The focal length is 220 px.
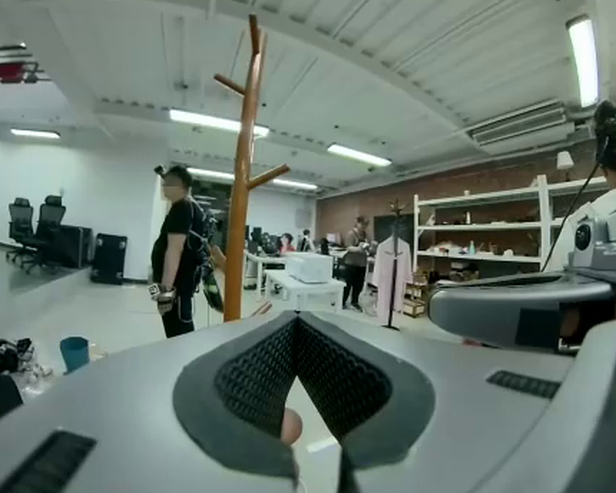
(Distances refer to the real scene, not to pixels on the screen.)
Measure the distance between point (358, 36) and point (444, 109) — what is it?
150.7 cm

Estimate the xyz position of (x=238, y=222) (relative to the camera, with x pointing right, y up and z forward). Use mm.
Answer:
(-124, 40, 371)

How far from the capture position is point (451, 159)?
11.531 feet

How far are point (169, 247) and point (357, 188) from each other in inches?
186.84

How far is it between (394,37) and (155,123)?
333.4 centimetres

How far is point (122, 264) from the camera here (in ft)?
10.371

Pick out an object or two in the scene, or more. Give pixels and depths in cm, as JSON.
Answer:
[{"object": "stand", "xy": [248, 172], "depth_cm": 37.6}]

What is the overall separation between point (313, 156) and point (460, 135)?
274.6 centimetres

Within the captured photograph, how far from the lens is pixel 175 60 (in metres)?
1.423

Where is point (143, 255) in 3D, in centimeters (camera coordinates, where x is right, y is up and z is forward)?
(-300.3, -27.6, 341.7)

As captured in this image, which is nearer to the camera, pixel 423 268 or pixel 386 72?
pixel 386 72

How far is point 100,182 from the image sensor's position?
2.861m

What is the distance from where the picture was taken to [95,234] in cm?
292.9

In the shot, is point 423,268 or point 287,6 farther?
point 423,268

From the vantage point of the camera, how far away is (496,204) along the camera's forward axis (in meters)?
2.692

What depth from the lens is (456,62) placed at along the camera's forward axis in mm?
1363

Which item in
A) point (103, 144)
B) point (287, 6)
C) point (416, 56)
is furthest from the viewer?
point (103, 144)

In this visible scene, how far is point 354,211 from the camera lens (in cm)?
527.0
